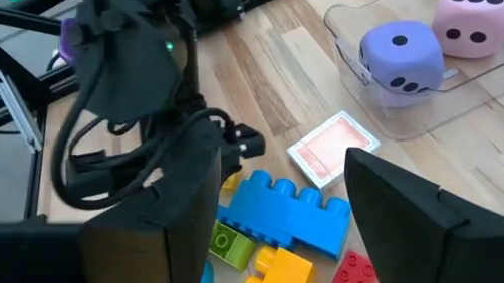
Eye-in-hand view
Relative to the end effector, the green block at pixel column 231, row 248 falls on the left.
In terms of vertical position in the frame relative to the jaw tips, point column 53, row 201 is further down.
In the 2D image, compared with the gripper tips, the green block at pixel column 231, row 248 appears lower.
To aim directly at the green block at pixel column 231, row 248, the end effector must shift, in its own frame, down.
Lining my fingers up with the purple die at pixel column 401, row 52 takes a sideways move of 15.5 centimeters to the right.
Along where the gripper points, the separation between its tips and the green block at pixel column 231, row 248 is 17.7 centimeters.
